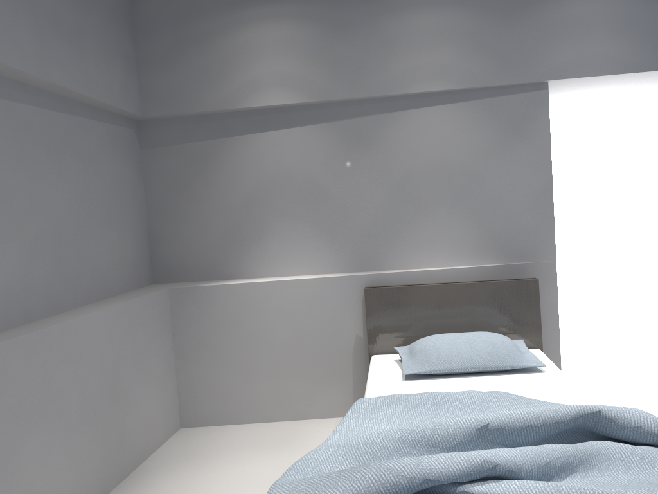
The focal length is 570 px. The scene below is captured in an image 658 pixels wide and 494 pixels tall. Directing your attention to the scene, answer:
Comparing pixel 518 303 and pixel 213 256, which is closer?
pixel 518 303

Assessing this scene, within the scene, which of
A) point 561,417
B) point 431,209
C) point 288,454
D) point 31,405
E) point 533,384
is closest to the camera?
point 561,417

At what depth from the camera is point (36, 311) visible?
2.63 m

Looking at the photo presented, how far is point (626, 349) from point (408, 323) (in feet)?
7.73

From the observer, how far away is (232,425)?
361cm

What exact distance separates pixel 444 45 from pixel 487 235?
1198 millimetres

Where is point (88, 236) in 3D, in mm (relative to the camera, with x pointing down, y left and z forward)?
(-58, 1311, 3114)

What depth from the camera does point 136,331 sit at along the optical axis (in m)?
3.16

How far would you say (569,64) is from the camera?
343cm

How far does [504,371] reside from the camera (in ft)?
9.61

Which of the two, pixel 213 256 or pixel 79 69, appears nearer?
pixel 79 69

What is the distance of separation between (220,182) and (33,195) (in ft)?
4.28

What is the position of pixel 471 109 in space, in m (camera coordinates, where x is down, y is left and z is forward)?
(-0.85, -0.89, 3.54)

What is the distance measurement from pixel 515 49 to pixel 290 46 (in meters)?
1.37

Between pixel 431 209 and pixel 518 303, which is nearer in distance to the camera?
pixel 518 303

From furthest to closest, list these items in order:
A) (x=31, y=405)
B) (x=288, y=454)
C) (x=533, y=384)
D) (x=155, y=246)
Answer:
(x=155, y=246) → (x=288, y=454) → (x=533, y=384) → (x=31, y=405)

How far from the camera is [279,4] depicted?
3.56 metres

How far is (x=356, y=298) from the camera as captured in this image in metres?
3.57

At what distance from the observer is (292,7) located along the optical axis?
3.55 meters

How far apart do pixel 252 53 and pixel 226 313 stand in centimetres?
165

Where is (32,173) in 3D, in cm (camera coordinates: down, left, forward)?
(-34, 139, 266)

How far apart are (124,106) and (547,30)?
8.49ft

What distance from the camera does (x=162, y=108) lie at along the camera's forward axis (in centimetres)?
366
